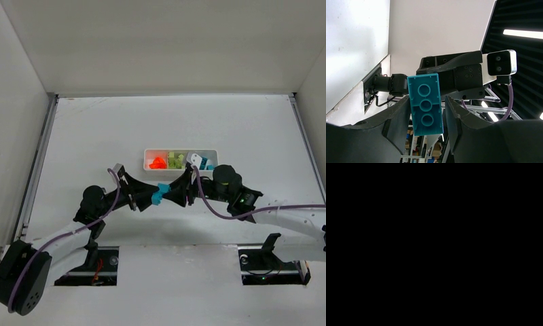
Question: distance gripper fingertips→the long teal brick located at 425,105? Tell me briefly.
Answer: My estimate: 1.1 centimetres.

